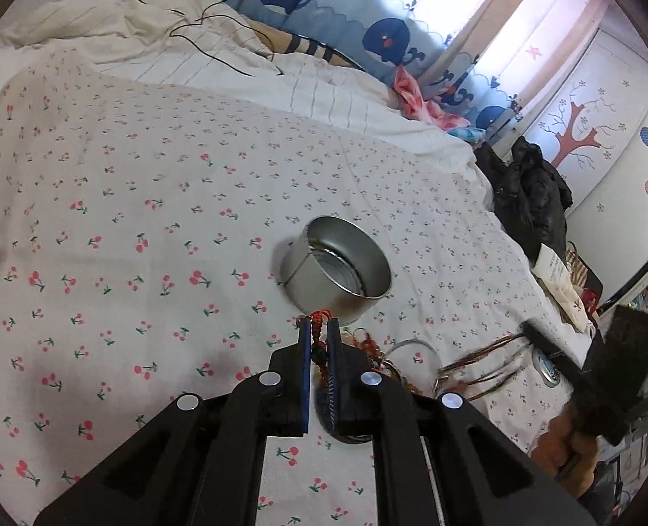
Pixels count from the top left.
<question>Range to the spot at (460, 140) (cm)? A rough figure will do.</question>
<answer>Its depth is about 94 cm.</answer>
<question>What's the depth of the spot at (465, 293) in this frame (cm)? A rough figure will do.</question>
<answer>40 cm, roughly.</answer>
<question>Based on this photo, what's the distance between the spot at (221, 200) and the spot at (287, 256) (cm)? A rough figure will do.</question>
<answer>Around 9 cm, point to point.</answer>
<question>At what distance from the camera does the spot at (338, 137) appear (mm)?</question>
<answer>That's 486 mm.</answer>
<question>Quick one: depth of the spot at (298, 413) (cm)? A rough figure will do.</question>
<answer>About 7 cm from the camera.</answer>
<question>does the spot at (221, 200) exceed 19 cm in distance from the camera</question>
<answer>yes</answer>
